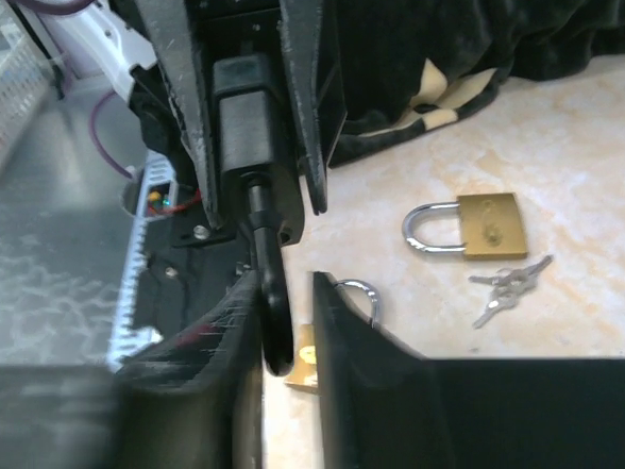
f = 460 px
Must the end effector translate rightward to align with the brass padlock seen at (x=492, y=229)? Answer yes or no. Yes
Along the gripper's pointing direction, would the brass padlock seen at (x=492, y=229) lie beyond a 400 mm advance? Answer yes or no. No
